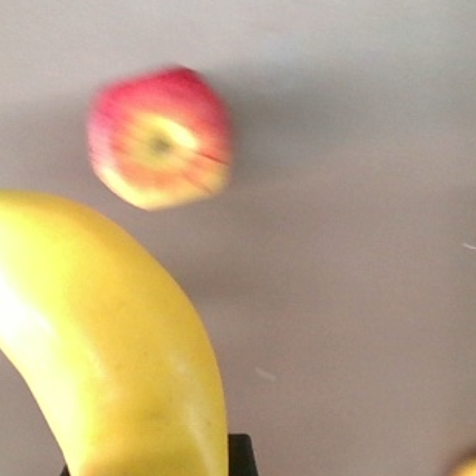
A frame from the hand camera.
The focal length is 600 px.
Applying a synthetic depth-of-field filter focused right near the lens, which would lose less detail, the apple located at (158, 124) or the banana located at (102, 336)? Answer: the banana
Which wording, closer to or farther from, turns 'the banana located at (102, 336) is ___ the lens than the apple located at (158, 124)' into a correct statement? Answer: closer to
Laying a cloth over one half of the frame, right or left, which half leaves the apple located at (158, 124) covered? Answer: left
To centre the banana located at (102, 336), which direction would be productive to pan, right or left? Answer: left
